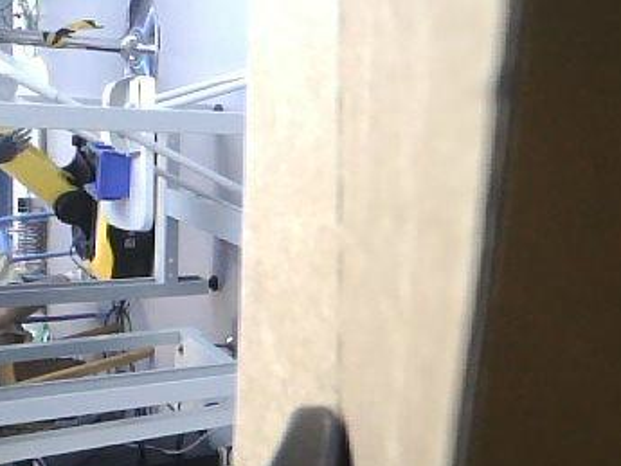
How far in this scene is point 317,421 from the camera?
0.363 ft

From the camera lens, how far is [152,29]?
9.576ft

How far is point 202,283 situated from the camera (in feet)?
8.13

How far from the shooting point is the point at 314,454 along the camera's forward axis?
0.10m

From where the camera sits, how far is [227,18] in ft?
8.24

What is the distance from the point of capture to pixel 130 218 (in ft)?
7.30
